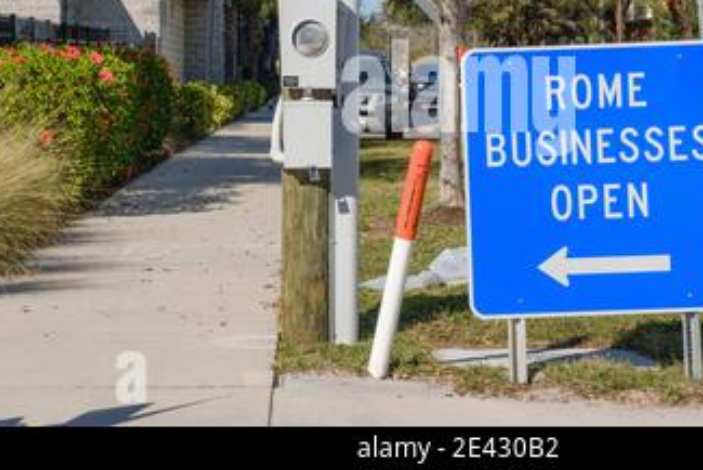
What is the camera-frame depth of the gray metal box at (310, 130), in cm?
890.6
